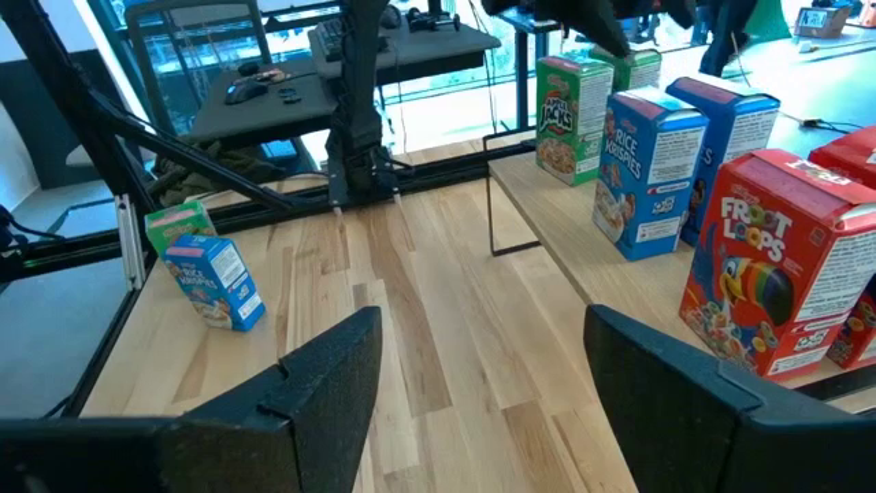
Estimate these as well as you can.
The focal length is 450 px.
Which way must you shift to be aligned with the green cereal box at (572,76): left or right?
Going by the photo, right.
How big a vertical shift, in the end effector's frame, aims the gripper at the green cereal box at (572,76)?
Estimate: 6.1 centimeters up.
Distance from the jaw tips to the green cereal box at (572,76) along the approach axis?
About 36.1 centimeters, forward only.
